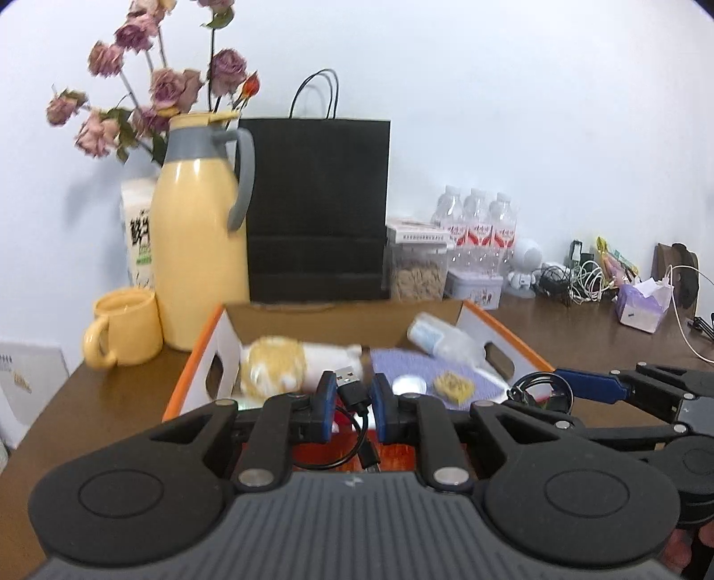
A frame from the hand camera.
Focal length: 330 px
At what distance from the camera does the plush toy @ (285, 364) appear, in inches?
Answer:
11.0in
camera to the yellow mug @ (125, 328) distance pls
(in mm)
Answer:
346mm
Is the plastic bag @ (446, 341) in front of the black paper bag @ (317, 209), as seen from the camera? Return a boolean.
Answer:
True
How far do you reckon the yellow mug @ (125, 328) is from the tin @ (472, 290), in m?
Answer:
0.568m
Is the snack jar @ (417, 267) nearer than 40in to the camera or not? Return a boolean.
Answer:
True
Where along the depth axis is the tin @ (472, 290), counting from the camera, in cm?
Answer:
59.5cm
